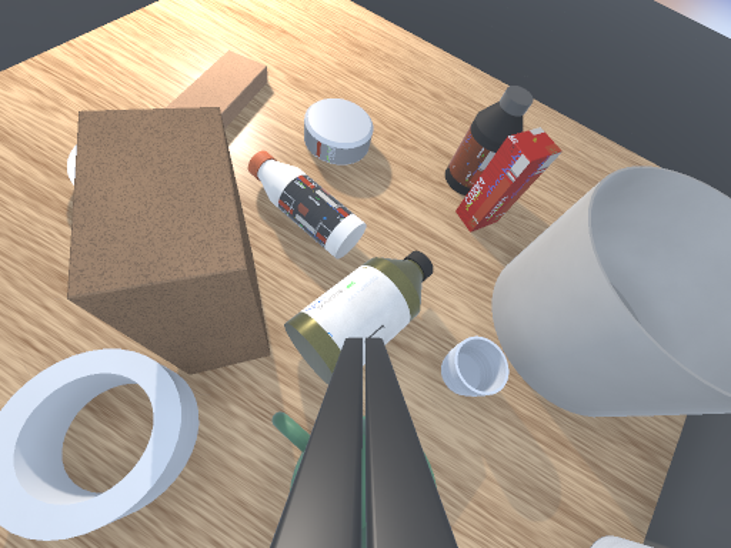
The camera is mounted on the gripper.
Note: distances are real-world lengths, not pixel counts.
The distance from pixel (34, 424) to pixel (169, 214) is 19 cm.
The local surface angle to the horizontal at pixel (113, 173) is 0°.
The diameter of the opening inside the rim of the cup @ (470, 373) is 5 cm.
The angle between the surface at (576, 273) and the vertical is 1°.
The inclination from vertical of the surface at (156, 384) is 90°.
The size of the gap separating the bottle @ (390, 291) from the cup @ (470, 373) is 4 cm.
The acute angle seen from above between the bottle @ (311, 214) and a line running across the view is 41°.
